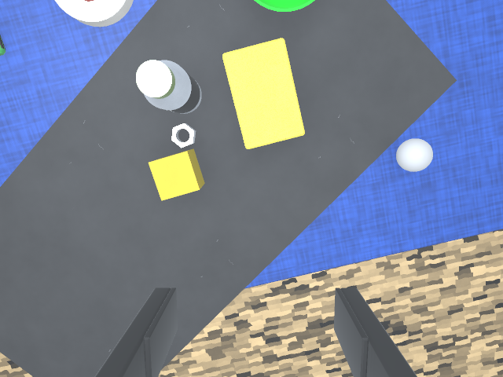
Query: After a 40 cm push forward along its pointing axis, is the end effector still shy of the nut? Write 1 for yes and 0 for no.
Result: 0
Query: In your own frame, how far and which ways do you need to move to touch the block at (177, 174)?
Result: 8.8 cm left, 2.2 cm up and 25.2 cm forward
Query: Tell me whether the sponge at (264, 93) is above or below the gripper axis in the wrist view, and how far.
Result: 11.2 cm up
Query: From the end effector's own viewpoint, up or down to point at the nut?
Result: up
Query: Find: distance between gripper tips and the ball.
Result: 32.6 cm
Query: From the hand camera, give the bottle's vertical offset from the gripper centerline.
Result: 10.5 cm up
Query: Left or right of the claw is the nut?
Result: left
